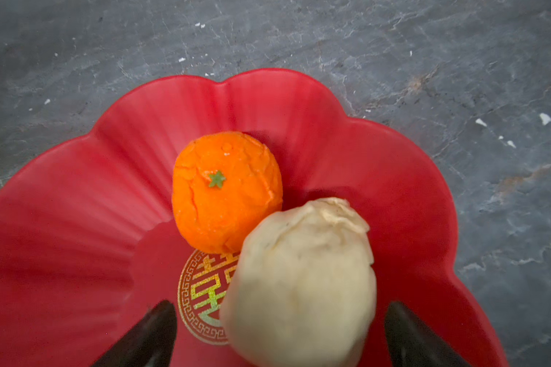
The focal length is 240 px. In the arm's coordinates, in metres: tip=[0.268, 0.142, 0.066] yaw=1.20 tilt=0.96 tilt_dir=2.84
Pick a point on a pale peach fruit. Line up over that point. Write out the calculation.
Pale peach fruit: pixel (299, 285)
Going straight down, the gripper lands at: (279, 310)
Error right in the picture: about 0.009 m
Error up in the picture: about 0.008 m
Picture right, in the arm's axes = (cos(yaw), sin(yaw)) = (cos(1.20), sin(1.20)) = (0.362, 0.932)
Picture up, in the arm's axes = (-sin(yaw), cos(yaw)) = (-0.932, 0.362)
Move = error right * picture right + error up * picture up = 0.009 * (0.362, 0.932) + 0.008 * (-0.932, 0.362) = (-0.004, 0.011) m
Target = tip + move = (0.268, 0.142) + (-0.004, 0.011) = (0.264, 0.153) m
Distance to move = sqrt((-0.004)^2 + 0.011^2) = 0.012 m
Already lined up (within 0.02 m)? 0.012 < 0.02, so yes
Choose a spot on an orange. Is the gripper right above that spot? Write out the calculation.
Orange: pixel (225, 192)
Going straight down, the gripper lands at: (279, 310)
Error right in the picture: about -0.028 m
Error up in the picture: about 0.051 m
Picture right, in the arm's axes = (cos(yaw), sin(yaw)) = (cos(1.20), sin(1.20)) = (0.362, 0.932)
Picture up, in the arm's axes = (-sin(yaw), cos(yaw)) = (-0.932, 0.362)
Move = error right * picture right + error up * picture up = -0.028 * (0.362, 0.932) + 0.051 * (-0.932, 0.362) = (-0.058, -0.008) m
Target = tip + move = (0.268, 0.142) + (-0.058, -0.008) = (0.210, 0.134) m
Distance to move = sqrt((-0.058)^2 + (-0.008)^2) = 0.059 m
Lined up (within 0.02 m)? 0.059 >= 0.02, so no
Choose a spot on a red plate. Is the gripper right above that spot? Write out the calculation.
Red plate: pixel (61, 218)
Going straight down, the gripper lands at: (279, 310)
Error right in the picture: about -0.139 m
Error up in the picture: about 0.048 m
Picture right, in the arm's axes = (cos(yaw), sin(yaw)) = (cos(1.20), sin(1.20)) = (0.362, 0.932)
Picture up, in the arm's axes = (-sin(yaw), cos(yaw)) = (-0.932, 0.362)
Move = error right * picture right + error up * picture up = -0.139 * (0.362, 0.932) + 0.048 * (-0.932, 0.362) = (-0.095, -0.112) m
Target = tip + move = (0.268, 0.142) + (-0.095, -0.112) = (0.173, 0.030) m
Distance to move = sqrt((-0.095)^2 + (-0.112)^2) = 0.147 m
Lined up (within 0.02 m)? 0.147 >= 0.02, so no
